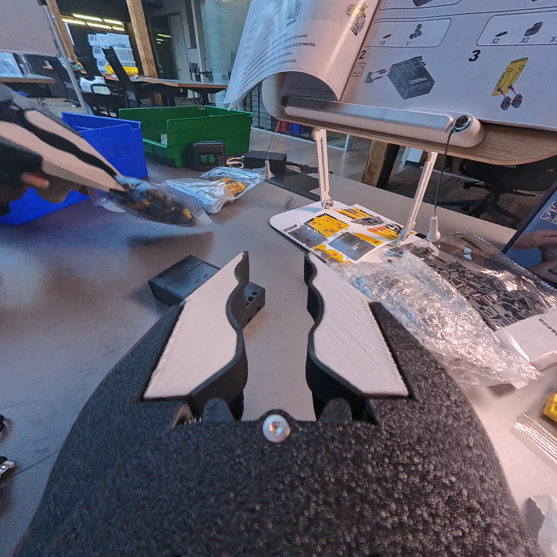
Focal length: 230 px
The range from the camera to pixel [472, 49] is 0.178 metres.
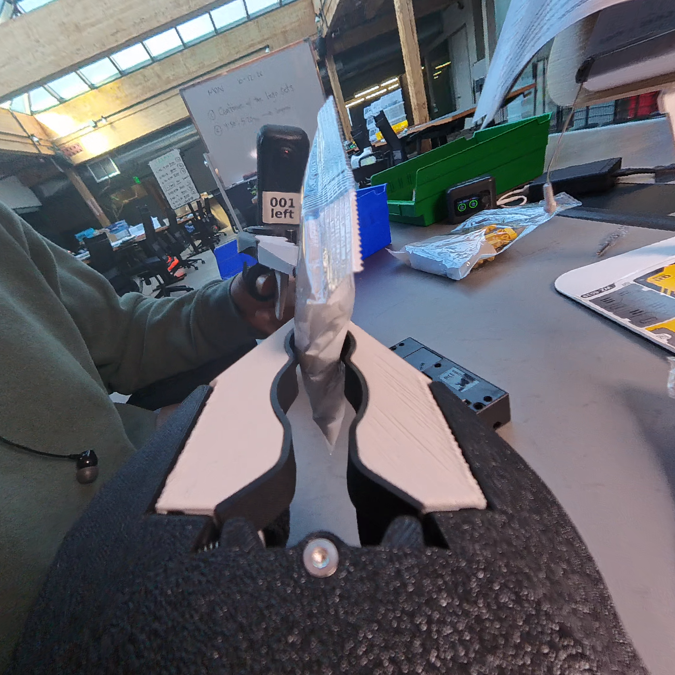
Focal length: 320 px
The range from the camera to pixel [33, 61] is 3.857 metres.
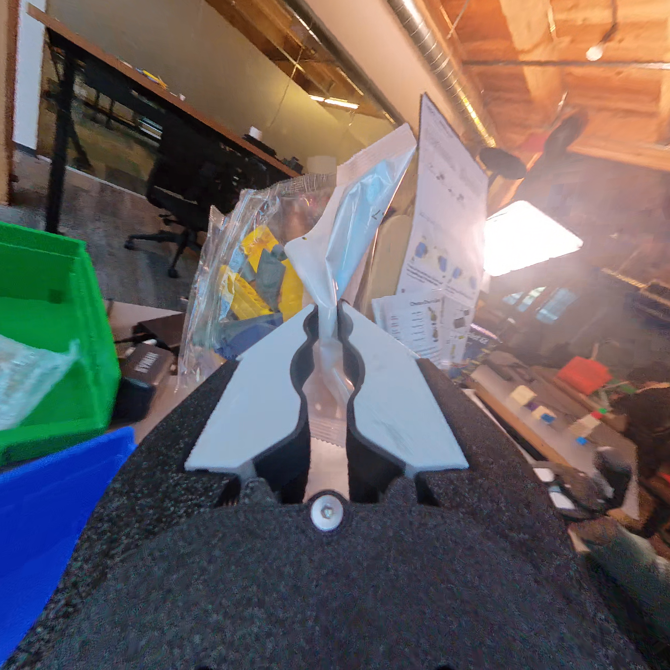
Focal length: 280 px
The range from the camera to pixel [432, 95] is 3.524 metres.
